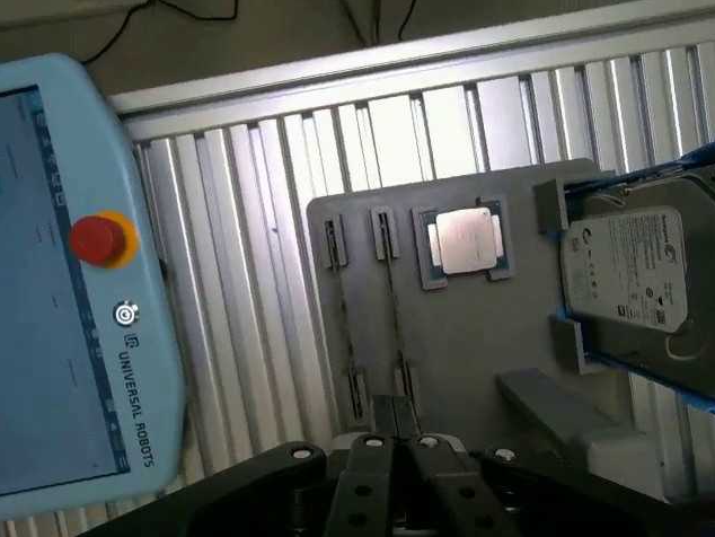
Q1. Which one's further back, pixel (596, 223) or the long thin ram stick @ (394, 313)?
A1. Measured from the camera, the farther of pixel (596, 223) and the long thin ram stick @ (394, 313) is the long thin ram stick @ (394, 313).

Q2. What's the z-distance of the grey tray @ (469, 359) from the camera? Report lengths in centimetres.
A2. The grey tray @ (469, 359) has a depth from the camera of 31.9 centimeters.

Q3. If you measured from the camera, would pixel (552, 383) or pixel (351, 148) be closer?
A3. Depth-wise, of pixel (552, 383) and pixel (351, 148), the nearer is pixel (552, 383).

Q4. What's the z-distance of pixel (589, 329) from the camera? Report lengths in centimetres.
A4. In this image, the depth of pixel (589, 329) is roughly 28.4 centimeters.

